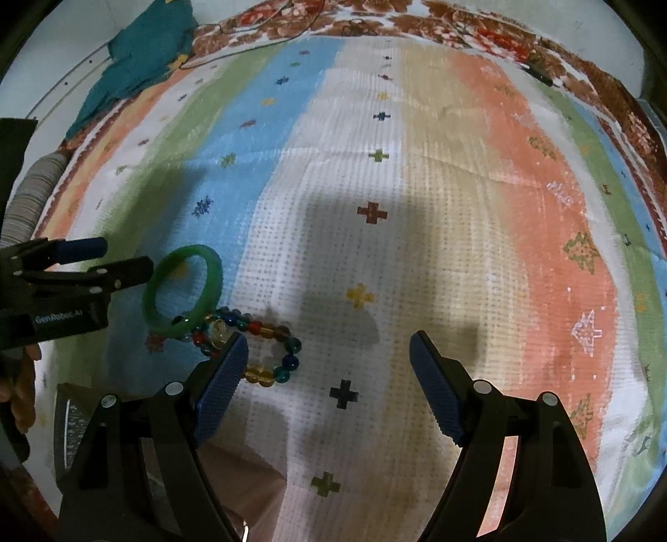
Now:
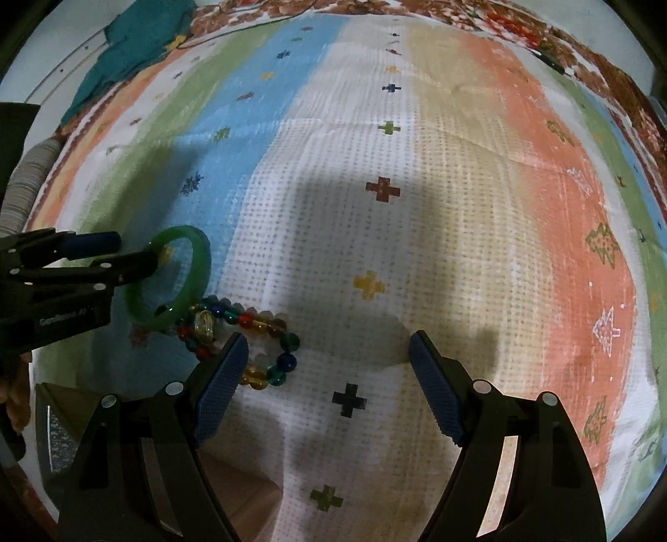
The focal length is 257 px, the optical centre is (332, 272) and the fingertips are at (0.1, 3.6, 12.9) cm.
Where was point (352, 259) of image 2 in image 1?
[345, 274]
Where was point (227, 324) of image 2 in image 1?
[238, 331]
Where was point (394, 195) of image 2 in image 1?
[381, 218]
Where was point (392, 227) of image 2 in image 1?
[380, 246]
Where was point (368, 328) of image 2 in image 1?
[360, 333]
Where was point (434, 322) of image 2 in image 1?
[417, 327]
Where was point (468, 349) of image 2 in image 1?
[449, 351]
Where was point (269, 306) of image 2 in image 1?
[274, 315]
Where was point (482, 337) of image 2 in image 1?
[462, 340]
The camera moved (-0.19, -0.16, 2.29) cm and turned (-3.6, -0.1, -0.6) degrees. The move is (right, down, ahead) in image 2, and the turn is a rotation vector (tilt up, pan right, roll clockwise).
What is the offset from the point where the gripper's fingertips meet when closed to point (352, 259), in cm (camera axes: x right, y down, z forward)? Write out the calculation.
Same point in image 1: (345, 274)
Lens distortion: small
Corrected for the turn = (345, 274) rotated by (3.6, 0.1, 0.6) degrees = (346, 258)
Disparity in x = 346 - 352 = -6 px, too small to triangulate
Estimated depth: about 13.2 cm
Right of the camera = (x - centre x) * depth / focal length = (352 - 332) * 13.2 / 257 = 1.0 cm
Down from the camera = (y - centre y) * depth / focal length = (259 - 272) * 13.2 / 257 = -0.7 cm
From the fingertips = (right, down, depth) - fingertips = (1.0, -0.7, 13.2) - (0.1, 3.6, 12.9) = (0.9, -4.3, 0.3) cm
If I closed now, would that point be between the fingertips? no
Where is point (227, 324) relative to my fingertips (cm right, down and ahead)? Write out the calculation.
Same point in image 1: (238, 331)
Lens distortion: small
Corrected for the turn = (238, 331) rotated by (3.6, 0.1, 0.6) degrees = (239, 313)
Disparity in x = 239 - 227 = 12 px
Pixels from centre = 239 - 332 = -93 px
Depth = (focal length * move right - pixels from centre * move ahead) / disparity = (257 * (-0.19) - (-93) * 2.29) / 12 = (-48.83 - (-212.97)) / 12 = 164.14 / 12 = 13.7 cm
Right of the camera: about -6.1 cm
Down from the camera: about 3.0 cm
From the fingertips = (right, down, depth) - fingertips = (-6.1, 3.0, 13.7) - (0.1, 3.6, 12.9) = (-6.2, -0.6, 0.8) cm
If I closed now, would that point be between the fingertips? no
